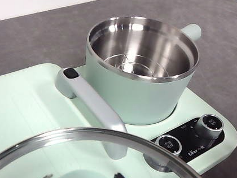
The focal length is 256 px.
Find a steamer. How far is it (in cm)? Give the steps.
Position in the image: (123, 100)
Opposite edges: (86, 49), (184, 89)
Apparent size = √((184 - 86)² + (89 - 49)²) = 106 px
Real size ≈ 14.3 cm
Depth = focal length × real size / apparent size = 256 × 14.3 / 106 = 34.5 cm
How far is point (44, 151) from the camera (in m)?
0.295
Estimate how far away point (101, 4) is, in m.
0.747
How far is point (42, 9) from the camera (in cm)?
69.5
